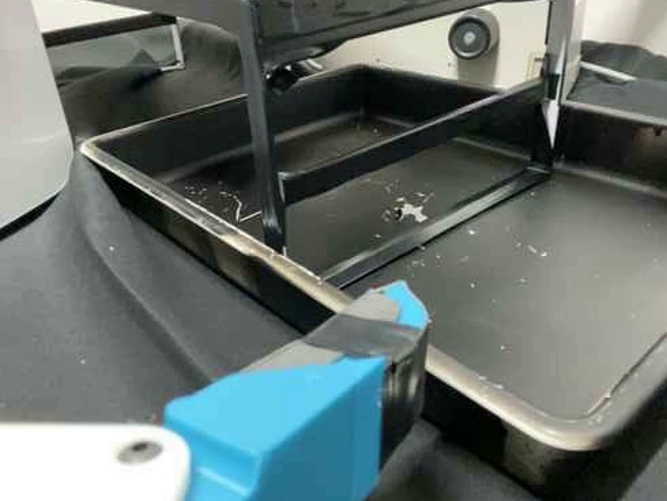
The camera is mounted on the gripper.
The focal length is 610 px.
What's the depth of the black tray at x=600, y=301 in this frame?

12.0 in

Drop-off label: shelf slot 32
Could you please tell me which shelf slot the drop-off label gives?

The label gives shelf slot 32.

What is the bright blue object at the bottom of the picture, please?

Part of the gripper

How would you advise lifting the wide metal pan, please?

Clear away the frame standing in it first, then lift the pan level by its opposite rims so the loose bits don't spill.

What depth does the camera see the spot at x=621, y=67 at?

24.6 in

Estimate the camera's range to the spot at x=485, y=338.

11.3 in

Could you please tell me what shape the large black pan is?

It is rectangular with rounded corners and raised sides.

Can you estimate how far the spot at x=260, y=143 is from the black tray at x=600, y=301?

7.2 in

